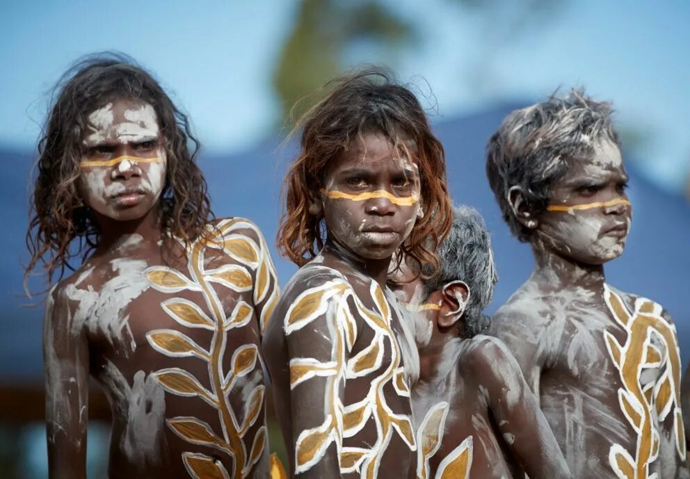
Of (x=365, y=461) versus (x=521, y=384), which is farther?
(x=521, y=384)

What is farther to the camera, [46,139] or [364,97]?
[46,139]

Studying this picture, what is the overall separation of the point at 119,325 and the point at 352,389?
1336mm

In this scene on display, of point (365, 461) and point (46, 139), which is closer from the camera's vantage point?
point (365, 461)

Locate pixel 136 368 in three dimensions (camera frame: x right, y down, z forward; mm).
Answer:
(-521, 323, 5781)

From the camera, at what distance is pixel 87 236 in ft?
20.8

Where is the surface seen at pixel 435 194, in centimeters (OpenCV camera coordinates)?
(20, -10, 521)

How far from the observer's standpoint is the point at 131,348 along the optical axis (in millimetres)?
5789

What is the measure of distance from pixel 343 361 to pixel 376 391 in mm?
208

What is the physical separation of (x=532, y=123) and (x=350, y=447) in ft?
7.63

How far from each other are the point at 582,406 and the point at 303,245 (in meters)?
1.34

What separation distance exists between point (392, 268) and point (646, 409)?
2.94 ft

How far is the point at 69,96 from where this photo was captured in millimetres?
6152

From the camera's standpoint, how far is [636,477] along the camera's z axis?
20.1ft

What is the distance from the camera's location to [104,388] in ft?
19.4

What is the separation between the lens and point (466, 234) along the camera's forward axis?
6066 millimetres

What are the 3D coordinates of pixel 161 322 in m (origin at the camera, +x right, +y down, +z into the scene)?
(-0.46, 0.21, 5.83)

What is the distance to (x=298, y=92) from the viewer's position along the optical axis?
33.7 feet

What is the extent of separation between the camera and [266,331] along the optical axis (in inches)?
189

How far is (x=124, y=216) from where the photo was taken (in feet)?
19.5

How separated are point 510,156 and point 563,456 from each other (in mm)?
1103
